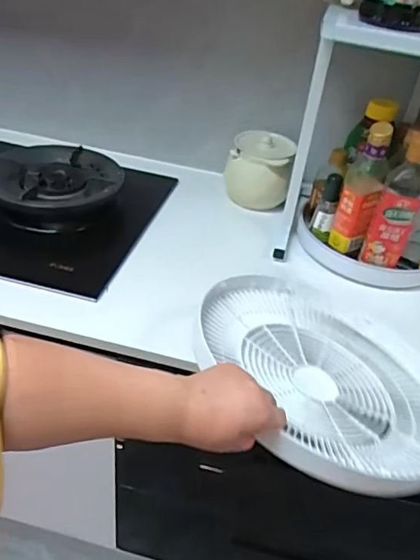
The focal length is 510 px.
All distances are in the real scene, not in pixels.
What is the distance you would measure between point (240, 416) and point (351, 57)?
0.606 m

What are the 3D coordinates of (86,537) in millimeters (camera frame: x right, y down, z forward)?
(-302, 631, 1237)

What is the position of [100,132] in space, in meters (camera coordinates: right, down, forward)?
(-0.299, -0.403, 1.402)

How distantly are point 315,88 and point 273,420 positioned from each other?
541 millimetres

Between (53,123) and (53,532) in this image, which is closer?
(53,532)

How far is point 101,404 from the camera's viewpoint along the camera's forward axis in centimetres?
41.0

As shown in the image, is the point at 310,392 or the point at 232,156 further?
the point at 232,156

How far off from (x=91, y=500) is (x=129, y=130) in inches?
37.86

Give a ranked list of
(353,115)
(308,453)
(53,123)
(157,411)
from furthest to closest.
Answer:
(53,123)
(353,115)
(308,453)
(157,411)

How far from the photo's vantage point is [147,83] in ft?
4.146

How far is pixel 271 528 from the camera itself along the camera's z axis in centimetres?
111.6

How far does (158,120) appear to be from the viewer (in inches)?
52.21

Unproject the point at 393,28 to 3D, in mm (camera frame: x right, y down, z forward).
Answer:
(259, -354, 723)

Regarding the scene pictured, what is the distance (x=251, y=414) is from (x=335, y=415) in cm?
20.5

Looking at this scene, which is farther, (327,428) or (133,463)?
(133,463)

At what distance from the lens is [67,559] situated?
1220mm

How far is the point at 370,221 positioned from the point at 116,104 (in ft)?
2.550

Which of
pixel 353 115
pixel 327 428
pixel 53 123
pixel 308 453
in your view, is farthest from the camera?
pixel 53 123

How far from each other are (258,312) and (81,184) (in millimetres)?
452

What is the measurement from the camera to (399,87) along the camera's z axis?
0.900 meters

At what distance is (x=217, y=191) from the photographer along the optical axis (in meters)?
1.128

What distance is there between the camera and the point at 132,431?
1.389 ft

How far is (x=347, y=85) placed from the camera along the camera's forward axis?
0.863 metres
